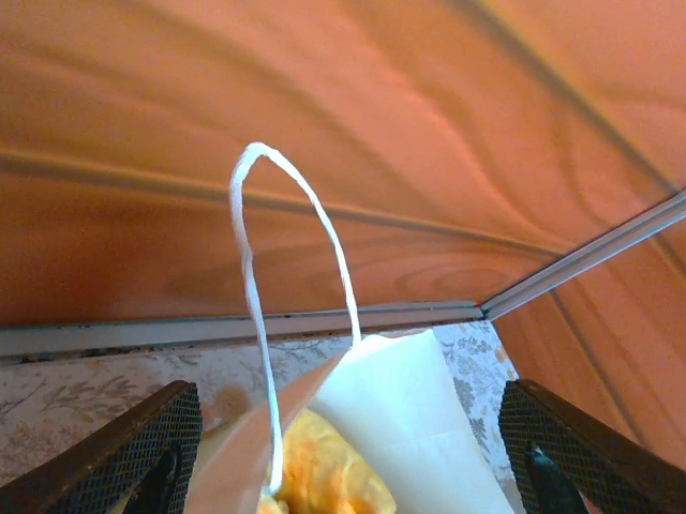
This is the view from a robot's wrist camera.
1. Estimate the camera's range to the spot at <239, 387>.
[A] 44.0 cm
[B] 21.9 cm
[C] 10.9 cm
[D] 88.2 cm
[A] 44.0 cm
2. what's the real distance the spot at <409, 352> to the spot at <239, 387>
[A] 49.9 cm
[B] 27.3 cm
[B] 27.3 cm
3. From the camera, how far is the spot at <300, 490>?
[A] 35.0 cm
[B] 14.7 cm
[C] 22.7 cm
[C] 22.7 cm
4. Please report the distance between the lens and the spot at <409, 352>.
[A] 48.1 cm
[B] 4.9 cm
[C] 22.5 cm
[D] 10.5 cm
[C] 22.5 cm
5. Which one is closer up, the spot at <644, 446> or the spot at <356, 274>?
[A] the spot at <644, 446>
[B] the spot at <356, 274>
[B] the spot at <356, 274>
6. Figure out whether the spot at <183, 487> or the spot at <431, 72> is nearer the camera.
[A] the spot at <183, 487>
[B] the spot at <431, 72>
[A] the spot at <183, 487>
